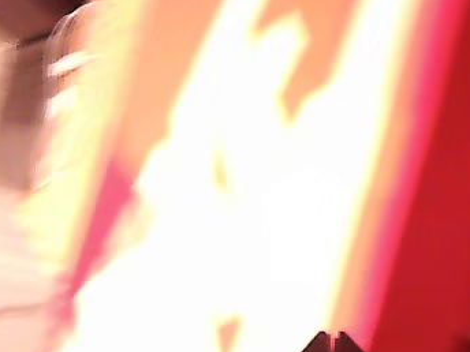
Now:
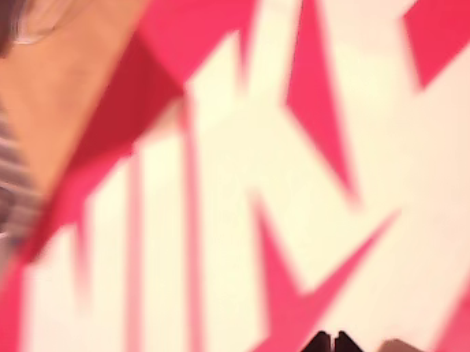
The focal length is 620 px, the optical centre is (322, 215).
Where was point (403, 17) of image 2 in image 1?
[266, 100]
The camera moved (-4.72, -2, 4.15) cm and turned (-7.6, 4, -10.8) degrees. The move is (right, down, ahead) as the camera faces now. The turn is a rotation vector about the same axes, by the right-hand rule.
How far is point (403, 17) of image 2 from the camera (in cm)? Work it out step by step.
Same point in image 1: (266, 100)
Lens distortion: small
Without the rotation = (266, 100) rotated by (7.6, -4, 10.8) degrees = (251, -2)
Parallax in x = 251 - 403 = -152 px
Pixels from centre = 251 - 322 = -71 px
Depth = (focal length * move right - pixels from centre * move ahead) / parallax = (620 * (-4.72) - (-71) * 4.15) / (-152) = (-2926.4 - (-294.65)) / (-152) = -2631.75 / (-152) = 17.3 cm
